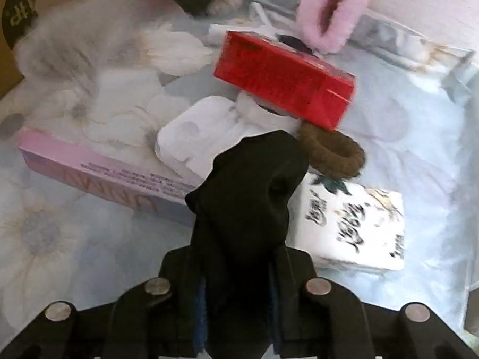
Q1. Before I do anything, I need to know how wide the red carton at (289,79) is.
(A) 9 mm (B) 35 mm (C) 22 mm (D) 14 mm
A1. (B)

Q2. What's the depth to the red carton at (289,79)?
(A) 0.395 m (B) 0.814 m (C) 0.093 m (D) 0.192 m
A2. (D)

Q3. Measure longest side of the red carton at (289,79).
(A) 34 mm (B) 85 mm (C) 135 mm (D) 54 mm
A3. (B)

